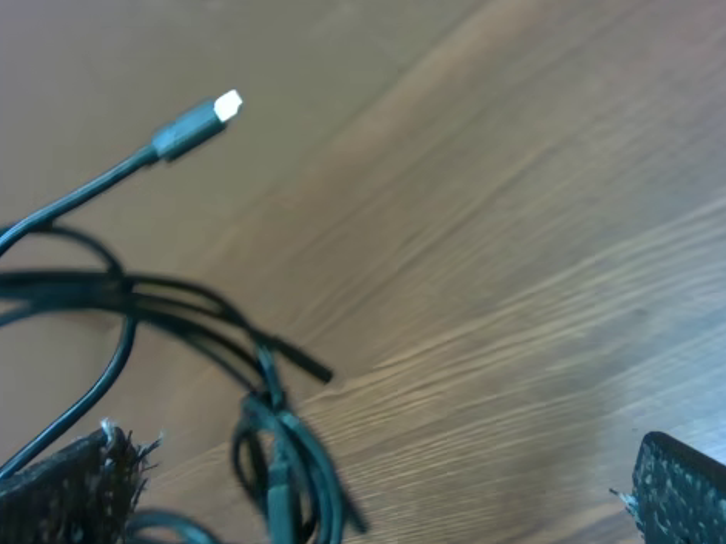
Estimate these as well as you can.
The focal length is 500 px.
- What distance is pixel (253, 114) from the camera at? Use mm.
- 695 mm
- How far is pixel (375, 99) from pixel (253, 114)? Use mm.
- 168 mm
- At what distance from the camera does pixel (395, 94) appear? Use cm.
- 64.5 cm
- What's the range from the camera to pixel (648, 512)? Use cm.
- 8.7 cm
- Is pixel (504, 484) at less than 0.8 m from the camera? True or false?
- true
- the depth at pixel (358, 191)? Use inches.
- 24.6 in
